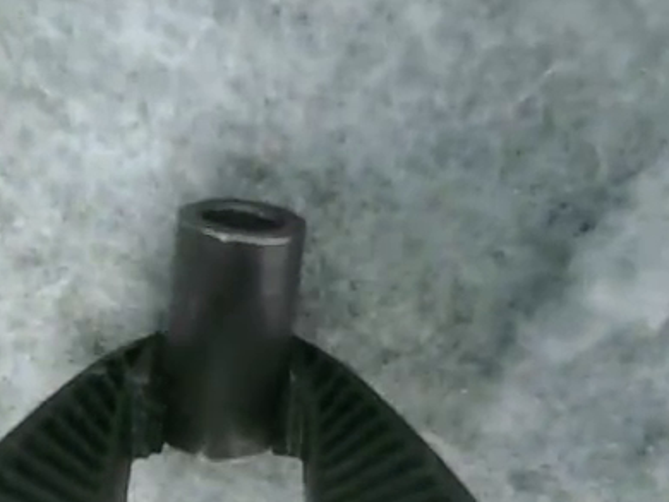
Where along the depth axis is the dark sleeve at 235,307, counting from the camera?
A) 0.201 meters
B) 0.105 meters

B

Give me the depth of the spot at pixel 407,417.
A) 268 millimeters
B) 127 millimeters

B

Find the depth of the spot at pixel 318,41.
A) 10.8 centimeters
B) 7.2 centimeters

A

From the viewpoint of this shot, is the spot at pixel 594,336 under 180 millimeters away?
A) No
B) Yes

B

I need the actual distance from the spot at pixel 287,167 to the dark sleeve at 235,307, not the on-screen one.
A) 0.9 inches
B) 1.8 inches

A

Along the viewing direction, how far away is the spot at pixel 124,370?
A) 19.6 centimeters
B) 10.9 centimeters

B

